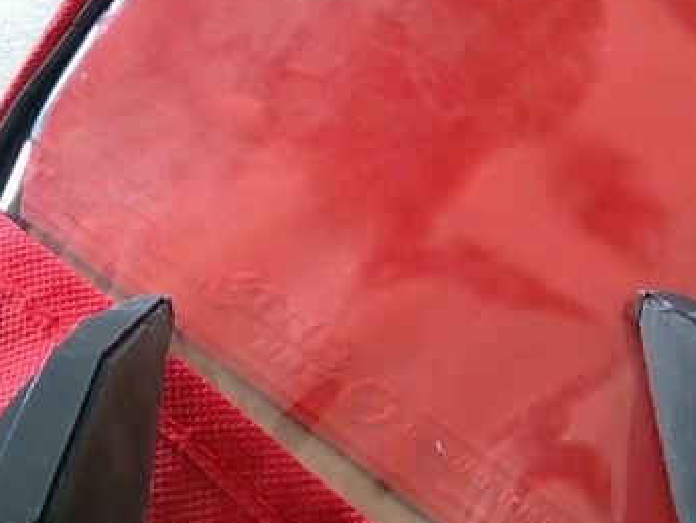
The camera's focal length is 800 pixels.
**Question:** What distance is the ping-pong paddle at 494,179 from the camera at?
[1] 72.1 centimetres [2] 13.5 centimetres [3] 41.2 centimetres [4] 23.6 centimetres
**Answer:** 2

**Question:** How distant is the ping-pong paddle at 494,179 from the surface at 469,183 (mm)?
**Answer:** 4 millimetres

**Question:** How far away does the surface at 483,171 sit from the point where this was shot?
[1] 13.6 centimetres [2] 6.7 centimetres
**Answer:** 1

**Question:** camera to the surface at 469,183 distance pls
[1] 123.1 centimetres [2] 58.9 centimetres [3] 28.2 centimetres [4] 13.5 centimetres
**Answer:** 4

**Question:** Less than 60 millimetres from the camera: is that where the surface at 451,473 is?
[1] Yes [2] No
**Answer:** 2

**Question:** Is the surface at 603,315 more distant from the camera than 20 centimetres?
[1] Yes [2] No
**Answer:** 2

